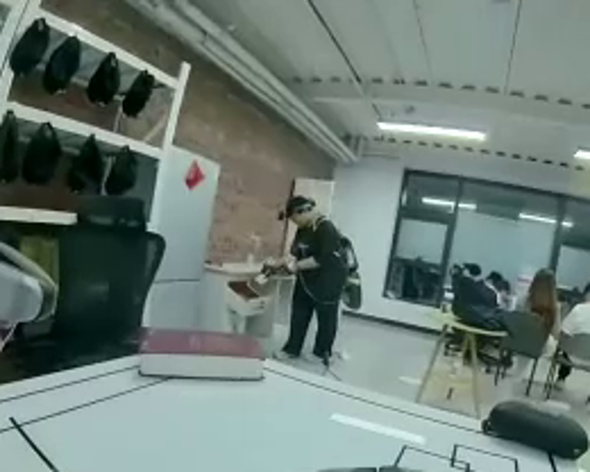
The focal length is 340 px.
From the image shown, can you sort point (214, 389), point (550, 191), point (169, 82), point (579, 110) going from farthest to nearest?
1. point (550, 191)
2. point (579, 110)
3. point (169, 82)
4. point (214, 389)

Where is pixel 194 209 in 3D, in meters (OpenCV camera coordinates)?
(-0.675, -0.180, 2.370)

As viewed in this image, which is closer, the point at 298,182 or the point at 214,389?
the point at 214,389

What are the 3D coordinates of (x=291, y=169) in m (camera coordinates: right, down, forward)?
(-0.054, -0.852, 4.480)

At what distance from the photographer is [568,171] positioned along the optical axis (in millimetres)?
3769

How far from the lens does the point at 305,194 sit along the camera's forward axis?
4.501 m

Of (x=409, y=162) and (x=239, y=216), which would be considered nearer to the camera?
(x=239, y=216)

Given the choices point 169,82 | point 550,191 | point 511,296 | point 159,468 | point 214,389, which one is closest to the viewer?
point 159,468

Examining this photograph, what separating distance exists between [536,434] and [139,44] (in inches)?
120.36

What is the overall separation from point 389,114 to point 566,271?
10.521ft

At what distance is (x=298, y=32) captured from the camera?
295.8 centimetres

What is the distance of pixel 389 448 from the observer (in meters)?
0.404

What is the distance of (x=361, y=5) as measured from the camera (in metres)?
2.368

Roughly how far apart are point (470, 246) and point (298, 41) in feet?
10.972

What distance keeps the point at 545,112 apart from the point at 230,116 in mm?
3015

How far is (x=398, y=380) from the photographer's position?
2.684 metres

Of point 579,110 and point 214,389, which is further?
point 579,110

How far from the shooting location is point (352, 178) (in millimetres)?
5115

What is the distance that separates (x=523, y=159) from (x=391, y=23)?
9.517 ft

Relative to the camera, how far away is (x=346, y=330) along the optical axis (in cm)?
430.2

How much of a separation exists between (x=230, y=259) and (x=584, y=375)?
173.15 inches

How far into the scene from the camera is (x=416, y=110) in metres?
3.852

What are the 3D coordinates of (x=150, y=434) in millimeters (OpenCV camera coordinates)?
(-198, 244, 399)
